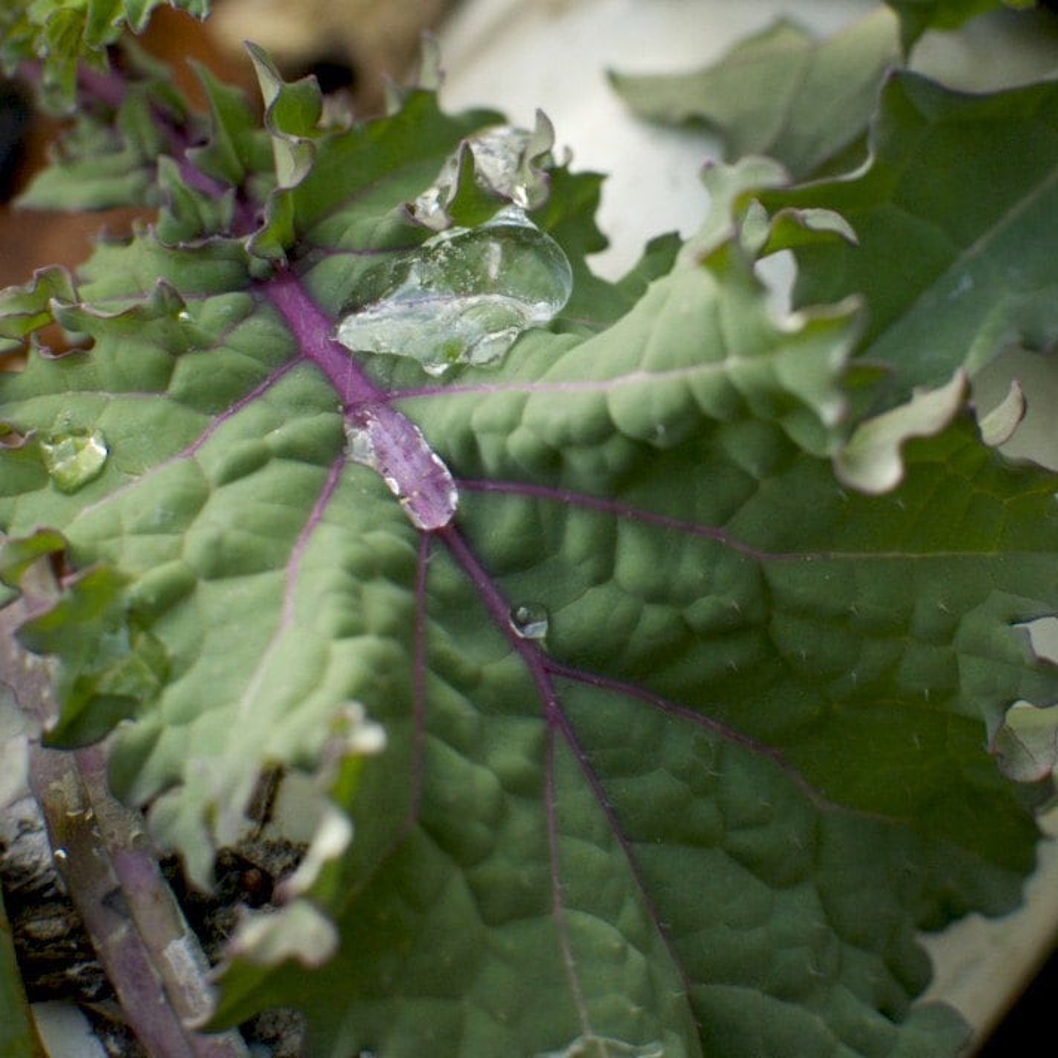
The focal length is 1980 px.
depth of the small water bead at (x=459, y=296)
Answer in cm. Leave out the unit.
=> 13.2
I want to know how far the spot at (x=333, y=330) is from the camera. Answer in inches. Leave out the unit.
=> 5.2
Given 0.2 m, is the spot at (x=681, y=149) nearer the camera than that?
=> Yes
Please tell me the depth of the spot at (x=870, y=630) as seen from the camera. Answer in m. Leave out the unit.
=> 0.124
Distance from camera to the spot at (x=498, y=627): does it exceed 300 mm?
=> No
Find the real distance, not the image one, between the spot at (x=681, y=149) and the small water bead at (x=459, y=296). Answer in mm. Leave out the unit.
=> 46
